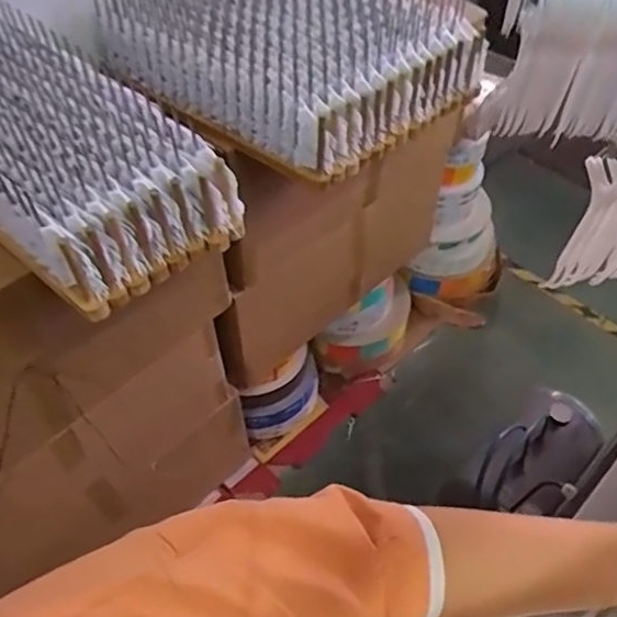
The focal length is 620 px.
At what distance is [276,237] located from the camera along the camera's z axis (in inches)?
44.29

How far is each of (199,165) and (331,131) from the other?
0.681ft

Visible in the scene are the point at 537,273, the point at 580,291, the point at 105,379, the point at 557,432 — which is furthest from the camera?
the point at 537,273

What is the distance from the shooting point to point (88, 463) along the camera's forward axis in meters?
1.042

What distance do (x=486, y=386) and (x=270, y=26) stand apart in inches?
42.97

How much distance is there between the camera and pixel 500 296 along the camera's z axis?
179.1cm

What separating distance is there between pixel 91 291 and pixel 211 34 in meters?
0.472

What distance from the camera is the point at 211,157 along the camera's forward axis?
0.793m

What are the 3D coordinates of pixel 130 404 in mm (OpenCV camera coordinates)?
(-308, 170, 1084)

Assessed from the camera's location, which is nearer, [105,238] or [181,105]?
[105,238]

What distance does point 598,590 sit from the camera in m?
0.342

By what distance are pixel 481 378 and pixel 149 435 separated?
94.6 centimetres

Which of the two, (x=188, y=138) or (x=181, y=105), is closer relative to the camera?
(x=188, y=138)

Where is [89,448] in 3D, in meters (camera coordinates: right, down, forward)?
(-0.364, 0.236, 1.035)

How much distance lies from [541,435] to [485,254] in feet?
2.252

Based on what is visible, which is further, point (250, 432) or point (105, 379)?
point (250, 432)

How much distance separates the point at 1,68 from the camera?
2.778 ft

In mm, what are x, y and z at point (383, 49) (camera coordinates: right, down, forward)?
(114, -375, 973)

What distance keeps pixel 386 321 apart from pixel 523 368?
1.344 ft

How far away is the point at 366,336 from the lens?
65.22 inches

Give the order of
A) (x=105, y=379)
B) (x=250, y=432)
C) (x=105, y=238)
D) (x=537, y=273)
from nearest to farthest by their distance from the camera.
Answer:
(x=105, y=238), (x=105, y=379), (x=250, y=432), (x=537, y=273)

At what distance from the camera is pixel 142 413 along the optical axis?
3.687ft

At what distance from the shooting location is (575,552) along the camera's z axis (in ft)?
1.124
